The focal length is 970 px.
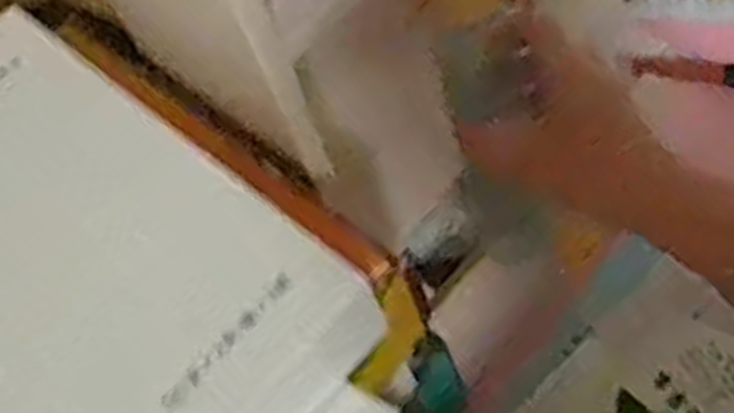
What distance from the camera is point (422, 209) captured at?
554mm

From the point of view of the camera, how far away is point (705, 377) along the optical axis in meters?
0.515

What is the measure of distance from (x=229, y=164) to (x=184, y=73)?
105 millimetres

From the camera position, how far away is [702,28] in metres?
0.681

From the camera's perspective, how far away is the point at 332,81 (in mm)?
546

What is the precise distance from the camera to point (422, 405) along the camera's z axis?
537 mm

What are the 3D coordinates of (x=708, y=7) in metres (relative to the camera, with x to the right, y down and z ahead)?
(0.252, -0.147, 0.683)

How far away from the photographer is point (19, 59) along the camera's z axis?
16.29 inches

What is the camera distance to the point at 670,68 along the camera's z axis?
668mm

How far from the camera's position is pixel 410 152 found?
1.817ft

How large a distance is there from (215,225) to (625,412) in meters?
0.246

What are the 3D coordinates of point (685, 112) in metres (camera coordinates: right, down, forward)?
(0.221, -0.064, 0.651)

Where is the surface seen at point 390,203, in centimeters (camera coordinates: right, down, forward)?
(1.4, -0.2, 55.3)

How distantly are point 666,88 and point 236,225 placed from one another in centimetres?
35.9

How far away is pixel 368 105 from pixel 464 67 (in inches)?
3.07

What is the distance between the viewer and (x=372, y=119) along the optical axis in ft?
1.806

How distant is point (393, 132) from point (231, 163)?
0.189m
